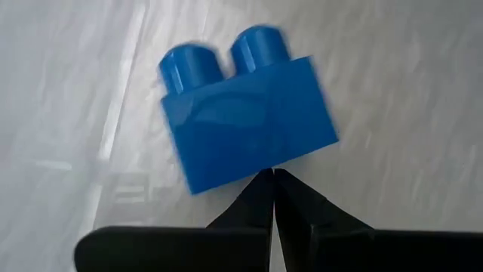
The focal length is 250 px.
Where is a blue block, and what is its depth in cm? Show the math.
Position in the image: (249, 119)
Opposite edges: (170, 126), (314, 75)
Apparent span = sqrt((314 - 170)**2 + (126 - 75)**2) = 153 px
Physical span ~ 5.5 cm
Distance = focal length * physical span / apparent span = 250 * 5.5 / 153 = 9.0 cm
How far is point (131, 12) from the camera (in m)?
0.12
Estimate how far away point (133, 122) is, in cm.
11.6
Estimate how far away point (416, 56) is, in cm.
14.7
